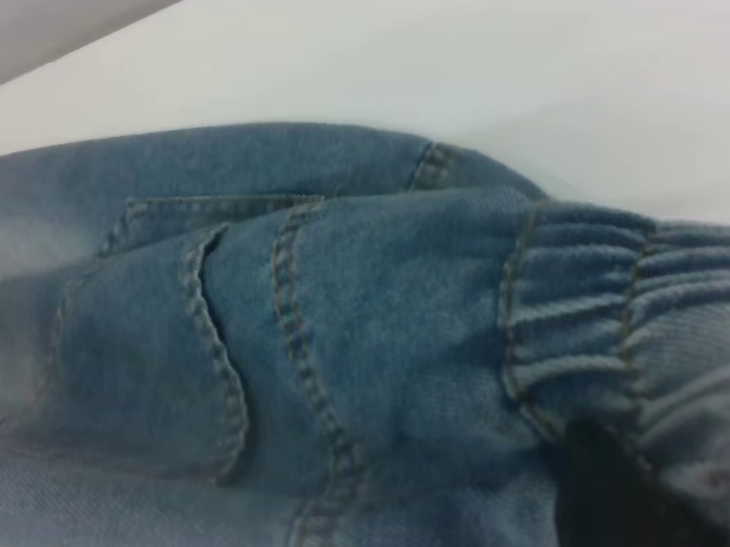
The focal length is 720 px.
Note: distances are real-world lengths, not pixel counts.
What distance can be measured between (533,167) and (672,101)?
0.042 metres

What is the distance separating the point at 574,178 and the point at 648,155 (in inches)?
0.80

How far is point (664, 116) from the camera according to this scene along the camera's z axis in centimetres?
19.9

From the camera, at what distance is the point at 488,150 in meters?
0.230

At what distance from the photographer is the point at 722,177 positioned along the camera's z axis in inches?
7.40

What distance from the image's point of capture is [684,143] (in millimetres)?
194

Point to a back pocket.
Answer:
(163, 342)

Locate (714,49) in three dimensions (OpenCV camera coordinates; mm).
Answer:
(96, -62, 201)

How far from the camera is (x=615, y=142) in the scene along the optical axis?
0.668ft

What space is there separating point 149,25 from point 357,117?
0.132 meters

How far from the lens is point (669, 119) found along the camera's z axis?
0.648 ft

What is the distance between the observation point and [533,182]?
0.219 metres

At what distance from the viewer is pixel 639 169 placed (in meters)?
0.199

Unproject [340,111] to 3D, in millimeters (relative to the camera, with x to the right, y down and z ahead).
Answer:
(-9, -59, 264)
